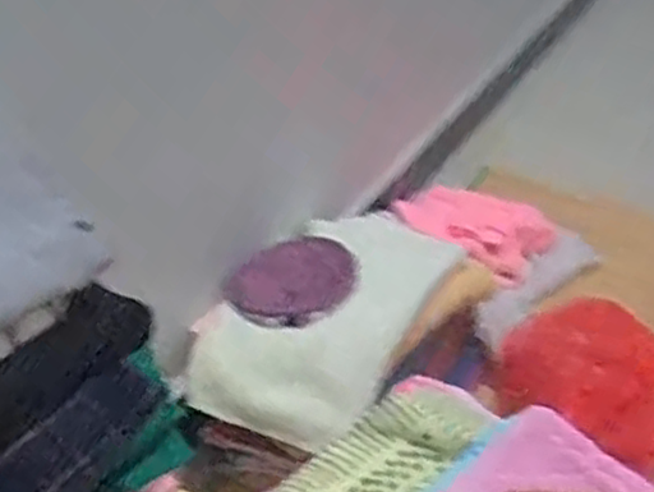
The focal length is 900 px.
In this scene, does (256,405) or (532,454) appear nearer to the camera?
(532,454)

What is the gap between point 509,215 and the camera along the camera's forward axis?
1.307 metres

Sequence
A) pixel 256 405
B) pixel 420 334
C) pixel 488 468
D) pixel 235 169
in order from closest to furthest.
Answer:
1. pixel 488 468
2. pixel 256 405
3. pixel 420 334
4. pixel 235 169

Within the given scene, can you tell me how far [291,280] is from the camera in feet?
3.072

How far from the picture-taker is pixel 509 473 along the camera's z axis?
515 millimetres

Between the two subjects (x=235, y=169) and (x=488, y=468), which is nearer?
(x=488, y=468)

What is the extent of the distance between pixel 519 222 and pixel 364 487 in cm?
77.4

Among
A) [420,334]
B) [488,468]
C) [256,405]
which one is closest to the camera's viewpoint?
[488,468]

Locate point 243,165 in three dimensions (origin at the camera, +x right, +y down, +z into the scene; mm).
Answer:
(-125, -119, 1337)

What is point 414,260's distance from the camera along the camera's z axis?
1.018m

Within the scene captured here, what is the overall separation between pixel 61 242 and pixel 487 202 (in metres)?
0.879

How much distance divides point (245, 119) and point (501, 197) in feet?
1.286

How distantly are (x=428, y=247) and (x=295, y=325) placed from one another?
0.660 ft

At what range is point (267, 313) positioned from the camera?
917 millimetres

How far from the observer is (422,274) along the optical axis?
1.013 meters

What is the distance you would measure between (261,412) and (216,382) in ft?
0.168

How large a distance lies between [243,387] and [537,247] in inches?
22.62

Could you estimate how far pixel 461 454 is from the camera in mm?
601

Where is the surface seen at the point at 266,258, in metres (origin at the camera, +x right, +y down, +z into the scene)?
(-0.063, 0.013, 0.925)

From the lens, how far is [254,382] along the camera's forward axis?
2.795ft

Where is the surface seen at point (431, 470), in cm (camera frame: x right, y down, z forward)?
(6.9, 15.1, 60.6)

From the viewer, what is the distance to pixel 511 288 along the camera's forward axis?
1.218m

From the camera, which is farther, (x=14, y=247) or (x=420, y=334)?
(x=420, y=334)
